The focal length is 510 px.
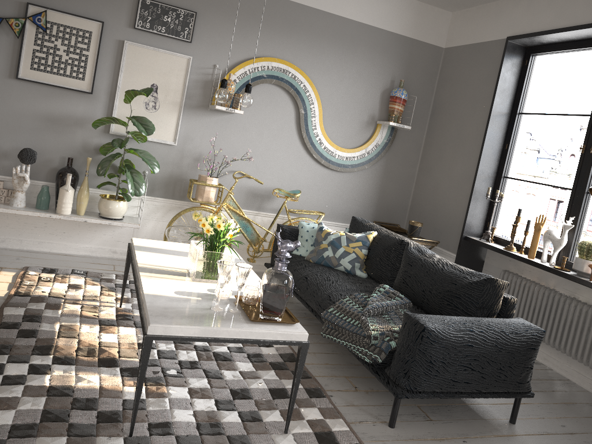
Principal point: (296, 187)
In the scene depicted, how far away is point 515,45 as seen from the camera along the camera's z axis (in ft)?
15.0

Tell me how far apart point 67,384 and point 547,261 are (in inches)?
139

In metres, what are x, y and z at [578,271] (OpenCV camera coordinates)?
(2.03, 0.60, 3.66)

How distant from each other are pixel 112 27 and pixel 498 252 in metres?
3.77

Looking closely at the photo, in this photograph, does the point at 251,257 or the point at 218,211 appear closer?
the point at 218,211

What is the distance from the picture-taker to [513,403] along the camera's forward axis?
3.21 meters

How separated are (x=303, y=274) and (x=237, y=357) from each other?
1.01 m

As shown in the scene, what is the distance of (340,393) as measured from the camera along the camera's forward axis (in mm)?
2896

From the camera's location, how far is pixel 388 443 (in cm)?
248

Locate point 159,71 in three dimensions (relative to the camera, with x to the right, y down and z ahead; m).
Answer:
(-1.19, -1.01, 4.48)

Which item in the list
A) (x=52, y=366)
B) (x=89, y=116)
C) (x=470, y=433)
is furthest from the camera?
(x=89, y=116)

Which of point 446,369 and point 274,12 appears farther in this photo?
point 274,12

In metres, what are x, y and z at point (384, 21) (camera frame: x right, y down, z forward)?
(0.90, -1.67, 5.17)

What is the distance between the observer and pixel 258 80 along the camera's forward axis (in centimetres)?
478

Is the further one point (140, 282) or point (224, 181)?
point (224, 181)

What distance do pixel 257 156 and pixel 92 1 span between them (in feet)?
6.35

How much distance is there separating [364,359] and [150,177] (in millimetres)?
2700

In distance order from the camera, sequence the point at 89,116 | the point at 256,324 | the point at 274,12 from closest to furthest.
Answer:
1. the point at 256,324
2. the point at 89,116
3. the point at 274,12

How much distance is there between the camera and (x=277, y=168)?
5.02m

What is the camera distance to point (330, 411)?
8.64 feet

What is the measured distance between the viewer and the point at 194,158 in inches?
186

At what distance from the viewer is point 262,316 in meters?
2.37

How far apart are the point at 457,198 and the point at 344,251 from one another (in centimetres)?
152
